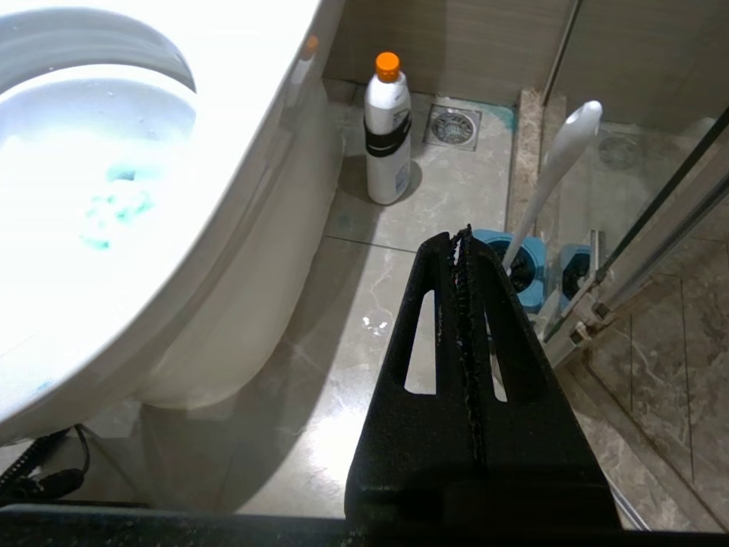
### Can you tell how far the point at (156,161) is from the camera?
It's 58.4 cm away.

### Can you tell how far the point at (140,354) is from the camera?
It's 38.1 cm away.

### Can you tell how far the point at (649,258) is from the camera?
It's 34.0 cm away.

### Can you tell how far the point at (57,415) is from the camera?
It's 35.3 cm away.

